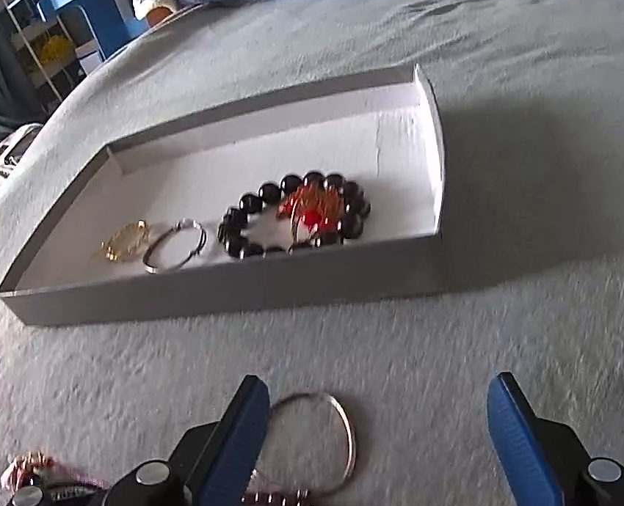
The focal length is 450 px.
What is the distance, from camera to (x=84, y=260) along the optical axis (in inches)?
12.36

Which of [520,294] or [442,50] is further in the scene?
[442,50]

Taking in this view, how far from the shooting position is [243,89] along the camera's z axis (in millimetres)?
480

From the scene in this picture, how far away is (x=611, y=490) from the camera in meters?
0.059

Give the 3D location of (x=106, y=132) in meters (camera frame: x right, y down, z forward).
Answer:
(-0.270, -0.157, 0.532)

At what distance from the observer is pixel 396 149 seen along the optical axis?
290mm

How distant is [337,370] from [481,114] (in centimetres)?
22.6

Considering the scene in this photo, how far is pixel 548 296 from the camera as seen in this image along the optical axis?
177mm

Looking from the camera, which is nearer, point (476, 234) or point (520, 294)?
point (520, 294)

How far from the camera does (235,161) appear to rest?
34.5cm

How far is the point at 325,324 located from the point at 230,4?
0.960 metres

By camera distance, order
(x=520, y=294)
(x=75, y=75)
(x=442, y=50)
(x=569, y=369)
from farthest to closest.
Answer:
(x=75, y=75), (x=442, y=50), (x=520, y=294), (x=569, y=369)

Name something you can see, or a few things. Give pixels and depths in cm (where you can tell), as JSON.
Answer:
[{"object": "shallow grey tray", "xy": [234, 298], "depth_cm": 21.7}, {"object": "silver bangle", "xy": [172, 246]}, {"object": "silver ring", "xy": [338, 442]}, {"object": "red charm", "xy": [320, 210], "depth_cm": 24.2}, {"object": "gold ring bracelet", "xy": [124, 240]}]

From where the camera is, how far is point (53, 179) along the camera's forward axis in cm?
47.3

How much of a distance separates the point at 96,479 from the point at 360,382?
0.440 ft

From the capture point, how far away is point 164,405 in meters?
0.198

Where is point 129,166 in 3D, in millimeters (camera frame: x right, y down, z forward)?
(-174, -82, 399)

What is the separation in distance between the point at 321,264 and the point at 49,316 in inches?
7.62
